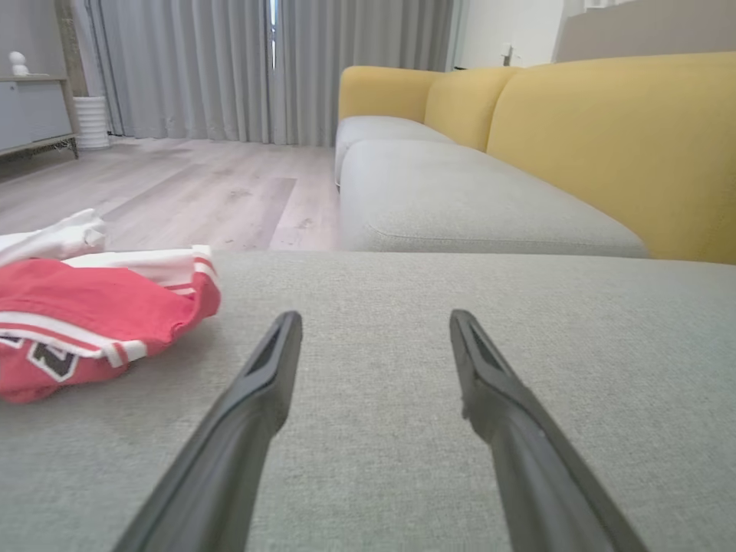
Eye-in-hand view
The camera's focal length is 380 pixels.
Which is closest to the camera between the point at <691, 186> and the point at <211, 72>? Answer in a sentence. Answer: Comparing the point at <691, 186> with the point at <211, 72>, the nearer to the camera is the point at <691, 186>.
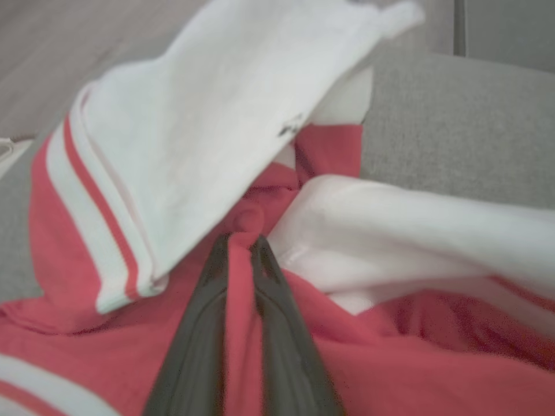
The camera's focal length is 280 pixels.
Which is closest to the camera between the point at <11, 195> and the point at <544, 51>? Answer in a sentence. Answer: Comparing the point at <11, 195> with the point at <544, 51>, the nearer to the camera is the point at <11, 195>.
